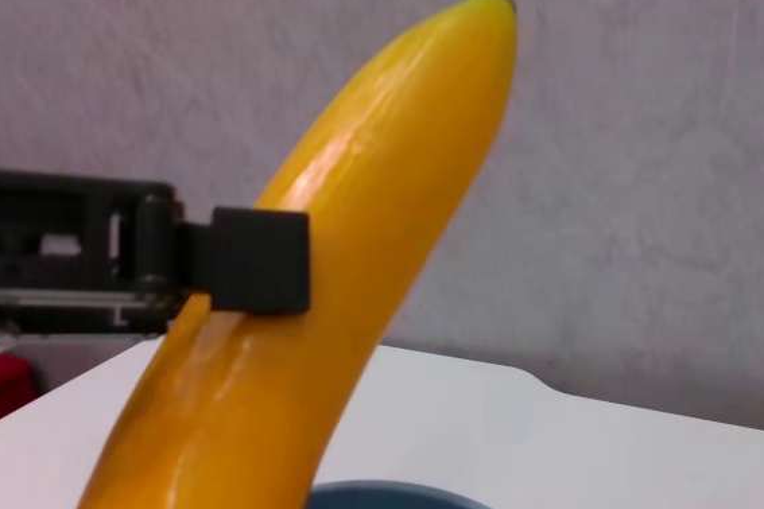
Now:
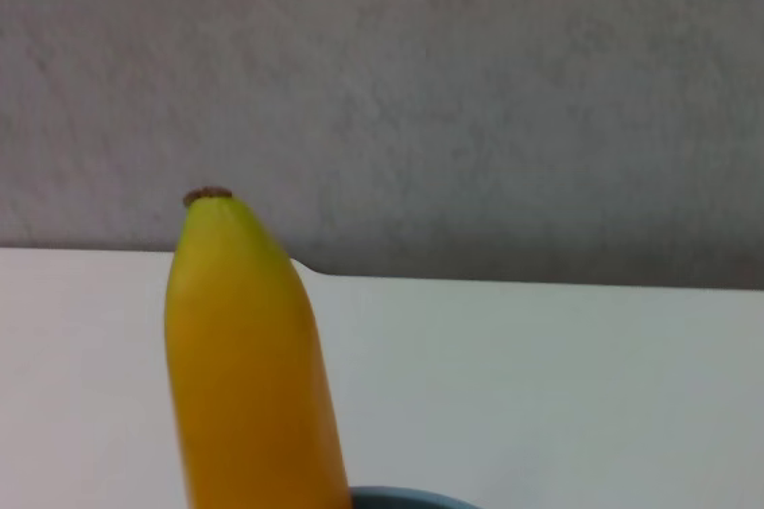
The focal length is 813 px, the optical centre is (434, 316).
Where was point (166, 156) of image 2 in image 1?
[426, 268]
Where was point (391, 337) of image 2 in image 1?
[633, 463]
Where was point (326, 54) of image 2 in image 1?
[599, 198]
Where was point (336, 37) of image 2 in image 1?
[612, 184]
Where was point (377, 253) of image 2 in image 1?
[611, 378]
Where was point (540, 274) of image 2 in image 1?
out of view
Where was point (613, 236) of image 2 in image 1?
out of view
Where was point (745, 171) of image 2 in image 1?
out of view
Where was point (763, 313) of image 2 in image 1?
out of view
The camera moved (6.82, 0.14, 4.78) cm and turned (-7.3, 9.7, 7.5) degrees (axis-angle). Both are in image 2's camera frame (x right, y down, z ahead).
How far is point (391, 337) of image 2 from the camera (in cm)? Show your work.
Same point in image 1: (633, 463)
Lens distortion: small
Corrected for the turn = (633, 463) rotated by (7.3, -9.7, -7.5) degrees = (500, 338)
Shift in x = 500 - 391 = 109 px
Pixels from centre = 500 - 434 = 66 px
Depth = (focal length · move right - pixels from centre · move ahead) / shift = (813 · 6.82 - 66 · 4.78) / 109 = (5544.66 - 315.48) / 109 = 5229.18 / 109 = 48.0 cm
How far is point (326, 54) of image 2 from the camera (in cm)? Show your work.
Same point in image 1: (599, 198)
Lens distortion: small
Corrected for the turn = (599, 198) rotated by (7.3, -9.7, -7.5) degrees = (438, 81)
Shift in x = 438 - 326 = 112 px
Pixels from centre = 438 - 434 = 4 px
Depth = (focal length · move right - pixels from centre · move ahead) / shift = (813 · 6.82 - 4 · 4.78) / 112 = (5544.66 - 19.12) / 112 = 5525.54 / 112 = 49.3 cm
